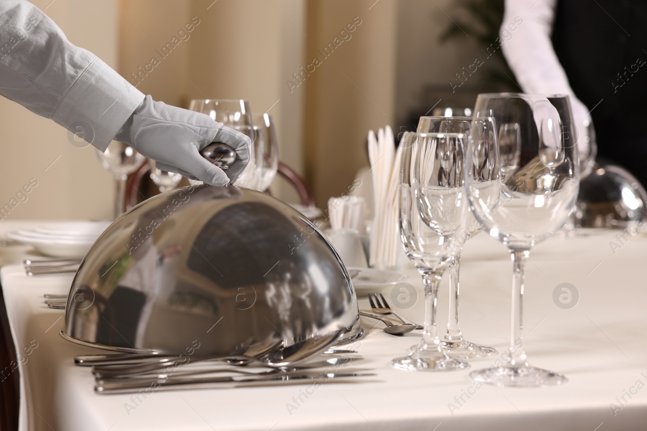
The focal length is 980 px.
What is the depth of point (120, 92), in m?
0.97
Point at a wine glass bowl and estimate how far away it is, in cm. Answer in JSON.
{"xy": [521, 199], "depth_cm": 76.1}
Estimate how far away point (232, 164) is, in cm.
92.8
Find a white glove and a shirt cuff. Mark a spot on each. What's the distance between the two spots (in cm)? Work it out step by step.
White glove: pixel (183, 141), depth ≈ 92.5 cm
Shirt cuff: pixel (98, 104), depth ≈ 96.6 cm
Difference in the image plane ≈ 9.8 cm
Depth difference = 96.6 − 92.5 = 4.1 cm
Straight-line distance = √(difference in the image plane² + depth difference²) = √(9.8² + 4.1²) = 10.6 cm
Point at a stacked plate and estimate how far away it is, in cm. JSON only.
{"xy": [62, 237], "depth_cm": 126.6}
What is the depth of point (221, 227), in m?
0.80
